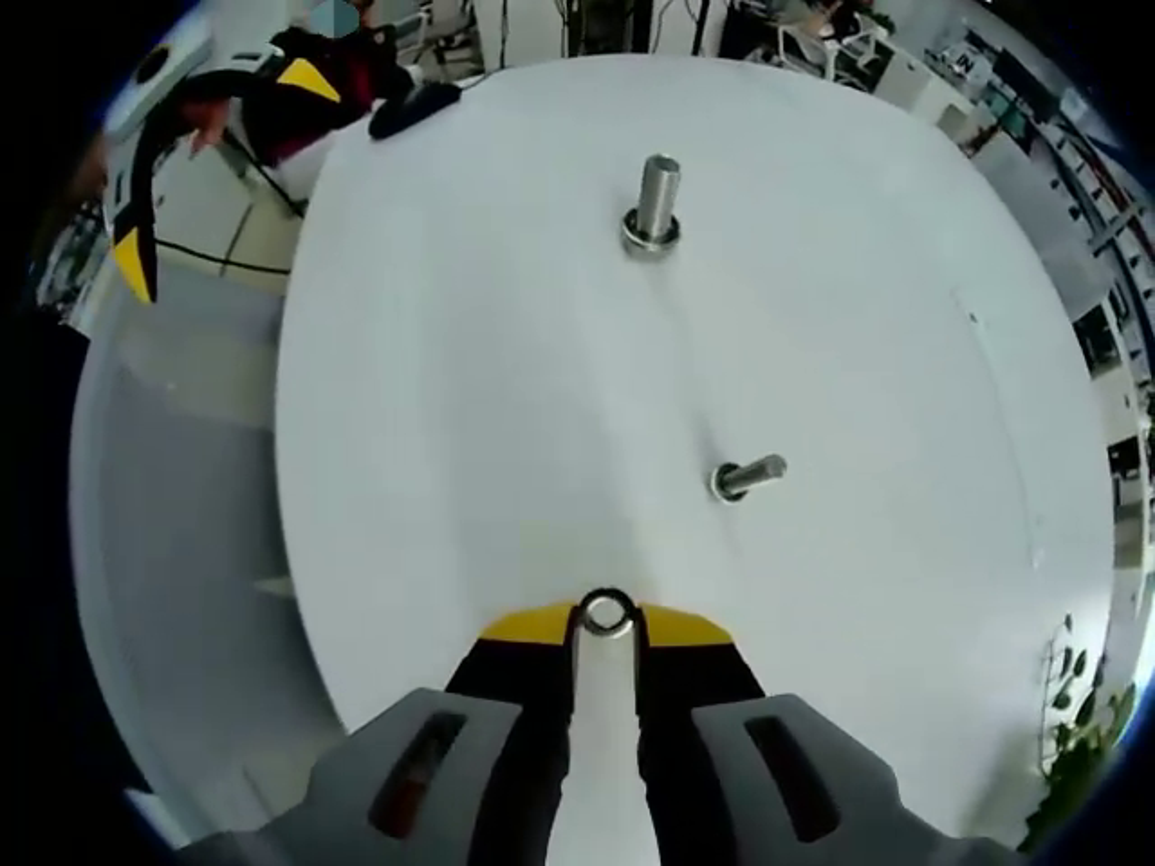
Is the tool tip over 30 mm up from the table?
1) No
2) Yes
2
